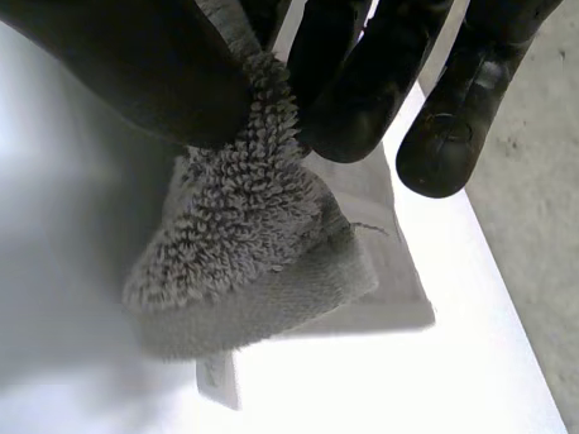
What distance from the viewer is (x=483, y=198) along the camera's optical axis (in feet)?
2.131

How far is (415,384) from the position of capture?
1.239ft

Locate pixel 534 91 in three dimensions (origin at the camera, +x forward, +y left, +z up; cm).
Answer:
(60.4, -29.8, 15.3)

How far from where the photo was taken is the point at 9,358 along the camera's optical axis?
0.572 ft

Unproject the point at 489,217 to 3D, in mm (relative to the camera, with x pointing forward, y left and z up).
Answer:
(647, -258, 0)

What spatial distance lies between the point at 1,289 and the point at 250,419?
13.0 cm

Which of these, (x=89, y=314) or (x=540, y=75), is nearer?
(x=89, y=314)

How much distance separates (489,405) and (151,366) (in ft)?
1.209

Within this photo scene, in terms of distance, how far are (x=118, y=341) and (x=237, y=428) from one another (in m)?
0.073

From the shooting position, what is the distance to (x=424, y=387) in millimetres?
387

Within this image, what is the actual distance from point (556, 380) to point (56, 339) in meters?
0.615

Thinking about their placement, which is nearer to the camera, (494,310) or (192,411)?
(192,411)

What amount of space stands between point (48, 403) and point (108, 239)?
0.072 m

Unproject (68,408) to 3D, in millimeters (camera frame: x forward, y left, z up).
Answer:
(183, 81, -70)

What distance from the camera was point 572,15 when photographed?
574 mm

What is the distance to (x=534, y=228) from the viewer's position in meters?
0.617

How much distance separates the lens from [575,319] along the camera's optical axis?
1.966 feet

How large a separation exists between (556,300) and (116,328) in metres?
0.565

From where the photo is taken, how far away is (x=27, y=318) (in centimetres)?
18.4

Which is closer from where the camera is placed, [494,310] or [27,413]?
[27,413]

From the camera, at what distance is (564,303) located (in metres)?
0.605
